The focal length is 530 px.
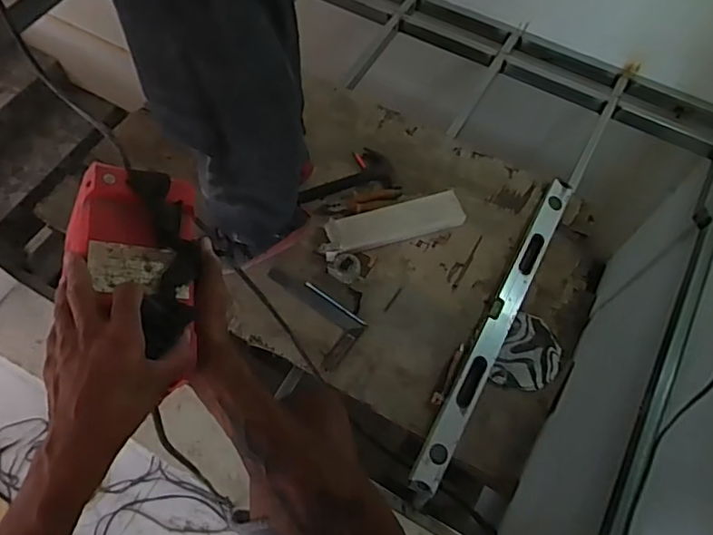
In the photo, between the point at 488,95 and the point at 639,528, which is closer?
the point at 639,528

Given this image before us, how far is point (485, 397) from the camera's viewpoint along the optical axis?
3.365 feet

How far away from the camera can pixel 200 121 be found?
0.746 m

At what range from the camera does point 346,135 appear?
4.382ft

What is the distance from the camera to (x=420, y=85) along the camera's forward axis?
5.826ft

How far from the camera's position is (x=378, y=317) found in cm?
113.6

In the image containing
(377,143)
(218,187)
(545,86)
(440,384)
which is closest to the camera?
(218,187)

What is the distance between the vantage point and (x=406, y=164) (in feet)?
4.171

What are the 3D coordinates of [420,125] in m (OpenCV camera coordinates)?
(0.166, -0.368, 1.372)

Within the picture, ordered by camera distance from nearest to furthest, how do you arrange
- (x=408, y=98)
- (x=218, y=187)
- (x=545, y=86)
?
(x=218, y=187), (x=545, y=86), (x=408, y=98)

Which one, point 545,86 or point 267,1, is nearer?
point 267,1

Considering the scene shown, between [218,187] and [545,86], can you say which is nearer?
[218,187]

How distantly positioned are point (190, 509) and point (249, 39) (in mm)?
1426

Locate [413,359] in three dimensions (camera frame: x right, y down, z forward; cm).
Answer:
(11.3, 18.3, 105.4)

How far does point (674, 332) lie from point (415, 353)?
616mm

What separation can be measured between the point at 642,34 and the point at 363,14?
773 millimetres

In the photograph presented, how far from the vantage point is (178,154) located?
4.123 feet

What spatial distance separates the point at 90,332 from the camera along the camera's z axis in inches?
15.86

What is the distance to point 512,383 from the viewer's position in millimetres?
1079

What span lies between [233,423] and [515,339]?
0.751 meters

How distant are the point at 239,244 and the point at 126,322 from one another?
2.370 ft

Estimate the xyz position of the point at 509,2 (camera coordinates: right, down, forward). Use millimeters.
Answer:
(459, -797, 1589)

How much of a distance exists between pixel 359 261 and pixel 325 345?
0.646 feet
